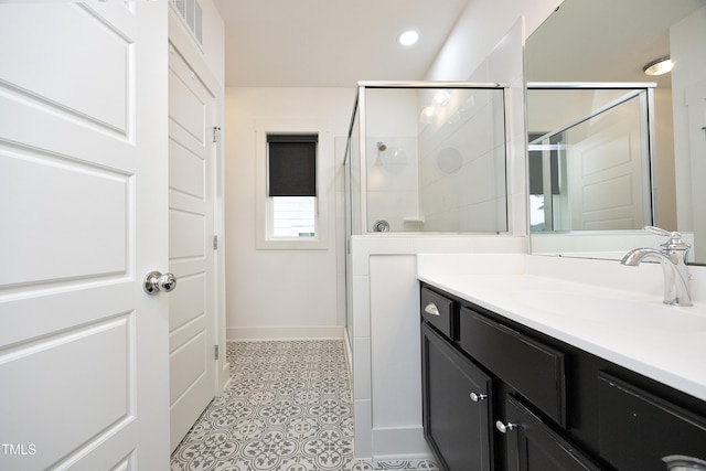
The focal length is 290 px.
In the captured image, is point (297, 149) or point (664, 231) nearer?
point (664, 231)

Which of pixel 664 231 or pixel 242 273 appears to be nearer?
pixel 664 231

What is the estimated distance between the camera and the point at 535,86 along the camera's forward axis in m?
1.29

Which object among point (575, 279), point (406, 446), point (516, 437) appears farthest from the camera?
point (406, 446)

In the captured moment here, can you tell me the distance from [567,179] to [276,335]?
276 cm

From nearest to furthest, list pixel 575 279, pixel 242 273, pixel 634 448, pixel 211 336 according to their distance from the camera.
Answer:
pixel 634 448, pixel 575 279, pixel 211 336, pixel 242 273

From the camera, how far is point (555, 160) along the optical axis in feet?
3.99

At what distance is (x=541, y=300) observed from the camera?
98 centimetres

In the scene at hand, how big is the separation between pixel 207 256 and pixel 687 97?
214 cm

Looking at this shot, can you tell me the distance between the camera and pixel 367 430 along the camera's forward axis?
1.40 m

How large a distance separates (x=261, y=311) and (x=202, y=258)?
140cm

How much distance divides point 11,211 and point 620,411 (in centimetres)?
107

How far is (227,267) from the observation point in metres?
2.98

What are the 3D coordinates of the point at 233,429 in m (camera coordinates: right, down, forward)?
(-0.66, 1.06, 1.59)

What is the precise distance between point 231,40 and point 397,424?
2892 millimetres

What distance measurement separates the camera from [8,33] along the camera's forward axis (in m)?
0.54

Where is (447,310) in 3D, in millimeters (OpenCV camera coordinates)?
(335, 266, 1032)

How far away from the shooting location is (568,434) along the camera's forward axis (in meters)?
0.53

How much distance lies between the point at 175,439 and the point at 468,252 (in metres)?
1.71

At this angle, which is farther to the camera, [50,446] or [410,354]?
[410,354]

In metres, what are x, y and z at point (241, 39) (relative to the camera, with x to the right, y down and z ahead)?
(-0.89, -1.56, 2.30)

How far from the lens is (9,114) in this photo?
532 mm

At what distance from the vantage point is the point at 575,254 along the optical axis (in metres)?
1.11
